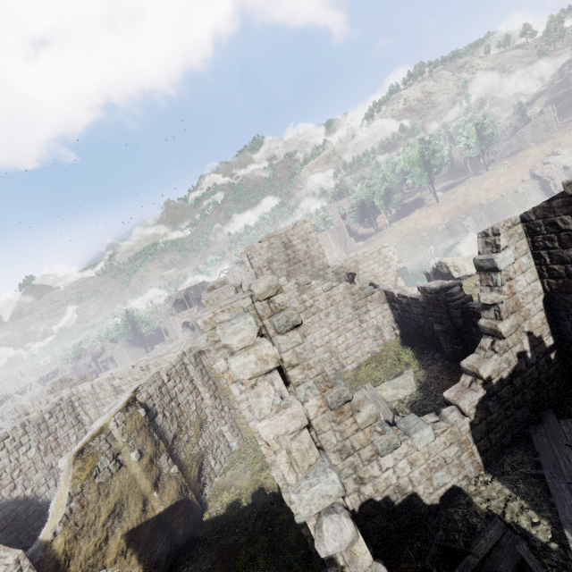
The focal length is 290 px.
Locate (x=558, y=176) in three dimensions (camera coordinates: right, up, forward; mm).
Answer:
(40144, 16150, 42188)

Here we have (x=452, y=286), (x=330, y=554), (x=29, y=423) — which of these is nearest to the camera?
(x=330, y=554)

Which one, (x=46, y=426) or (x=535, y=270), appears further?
(x=46, y=426)

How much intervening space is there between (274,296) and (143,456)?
910 centimetres

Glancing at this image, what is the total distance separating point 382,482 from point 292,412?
5.23m

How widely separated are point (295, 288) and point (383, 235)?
42.8 meters

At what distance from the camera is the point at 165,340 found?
261ft

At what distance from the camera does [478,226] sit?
4319 centimetres

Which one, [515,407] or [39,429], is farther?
[39,429]

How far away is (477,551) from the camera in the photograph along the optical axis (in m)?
6.71

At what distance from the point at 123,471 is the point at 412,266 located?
40.5 m

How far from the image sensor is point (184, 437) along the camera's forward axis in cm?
1341

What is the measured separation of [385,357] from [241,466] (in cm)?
976

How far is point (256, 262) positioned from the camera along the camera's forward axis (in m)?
26.8

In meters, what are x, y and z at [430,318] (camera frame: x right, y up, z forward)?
(7.23, -1.63, 14.33)

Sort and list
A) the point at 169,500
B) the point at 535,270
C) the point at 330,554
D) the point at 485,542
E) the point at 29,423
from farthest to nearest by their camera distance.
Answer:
the point at 29,423 → the point at 169,500 → the point at 535,270 → the point at 485,542 → the point at 330,554

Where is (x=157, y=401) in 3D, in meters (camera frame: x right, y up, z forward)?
(-5.72, -5.17, 12.77)

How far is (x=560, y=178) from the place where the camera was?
138 ft

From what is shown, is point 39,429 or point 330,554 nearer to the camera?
point 330,554

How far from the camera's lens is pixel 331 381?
738 cm

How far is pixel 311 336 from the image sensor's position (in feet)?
55.6

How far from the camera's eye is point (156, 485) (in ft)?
36.3

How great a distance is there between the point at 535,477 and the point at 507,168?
57956mm
